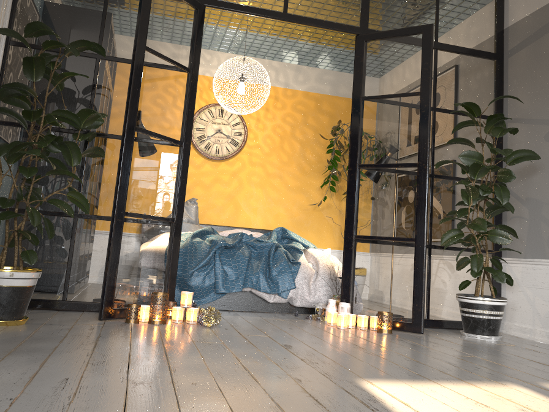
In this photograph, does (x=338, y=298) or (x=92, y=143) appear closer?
(x=92, y=143)

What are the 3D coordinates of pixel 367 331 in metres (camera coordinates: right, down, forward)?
(0.65, 0.87, 3.86)

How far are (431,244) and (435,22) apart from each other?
75.2 inches

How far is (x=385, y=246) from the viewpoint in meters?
4.07

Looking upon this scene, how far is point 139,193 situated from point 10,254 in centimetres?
95

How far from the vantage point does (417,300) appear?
153 inches

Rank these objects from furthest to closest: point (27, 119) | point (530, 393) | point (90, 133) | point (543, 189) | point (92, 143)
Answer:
point (543, 189) → point (92, 143) → point (90, 133) → point (27, 119) → point (530, 393)

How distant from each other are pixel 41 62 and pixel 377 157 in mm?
2445

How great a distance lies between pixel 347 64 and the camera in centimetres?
688

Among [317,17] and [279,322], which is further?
[317,17]

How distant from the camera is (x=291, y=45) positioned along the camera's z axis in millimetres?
6395

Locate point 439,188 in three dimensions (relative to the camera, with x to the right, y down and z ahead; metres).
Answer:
(1.36, -0.14, 4.46)

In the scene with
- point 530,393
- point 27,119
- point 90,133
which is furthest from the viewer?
point 90,133

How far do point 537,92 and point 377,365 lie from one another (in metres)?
2.84

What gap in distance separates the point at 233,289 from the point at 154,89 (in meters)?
1.66

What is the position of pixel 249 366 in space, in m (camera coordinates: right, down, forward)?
(-0.11, 0.68, 2.38)

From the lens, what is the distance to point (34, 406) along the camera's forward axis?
162 centimetres

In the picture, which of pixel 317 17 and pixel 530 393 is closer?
pixel 530 393

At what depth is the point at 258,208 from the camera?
680cm

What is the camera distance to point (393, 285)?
4008mm

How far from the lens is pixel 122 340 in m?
2.77

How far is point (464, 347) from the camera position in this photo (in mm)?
3420

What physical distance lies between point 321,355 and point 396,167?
5.90 ft
